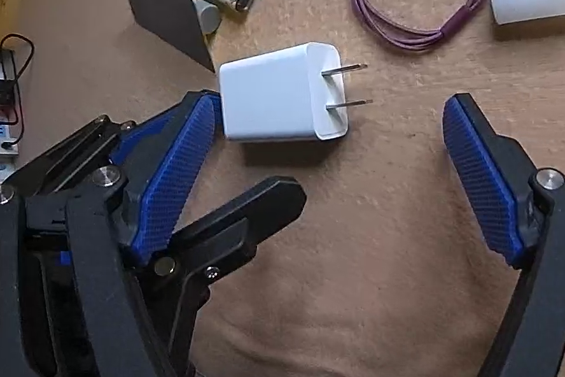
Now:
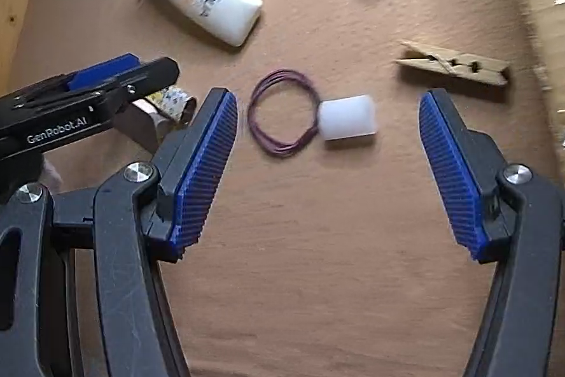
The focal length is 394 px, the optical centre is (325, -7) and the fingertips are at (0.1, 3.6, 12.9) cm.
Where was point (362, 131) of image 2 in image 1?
[558, 8]
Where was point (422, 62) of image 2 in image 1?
out of view
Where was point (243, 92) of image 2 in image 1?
out of view
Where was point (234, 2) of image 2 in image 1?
out of view
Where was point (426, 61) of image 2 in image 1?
out of view
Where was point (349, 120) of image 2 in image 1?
out of view
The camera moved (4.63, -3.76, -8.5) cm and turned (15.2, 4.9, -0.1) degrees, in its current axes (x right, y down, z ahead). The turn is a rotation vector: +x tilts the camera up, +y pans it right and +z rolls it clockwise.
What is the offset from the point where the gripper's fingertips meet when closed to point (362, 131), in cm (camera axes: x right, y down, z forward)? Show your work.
Same point in image 1: (558, 8)
Lens distortion: too large to triangulate
Depth ≈ 19.3 cm
Right of the camera ≈ 1.9 cm
Down from the camera ≈ 7.1 cm
Offset = (right, down, depth) - fingertips = (1.9, 7.1, 19.3) - (0.1, 3.6, 12.9) = (1.8, 3.5, 6.4) cm
Between the fingers? no
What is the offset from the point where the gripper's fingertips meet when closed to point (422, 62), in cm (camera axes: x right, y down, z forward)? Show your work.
Same point in image 1: out of view, so can't triangulate
Depth ≈ 19.0 cm
Right of the camera ≈ 4.9 cm
Down from the camera ≈ 3.4 cm
Offset = (right, down, depth) - fingertips = (4.9, 3.4, 19.0) - (0.1, 3.6, 12.9) = (4.8, -0.2, 6.1) cm
Between the fingers? no
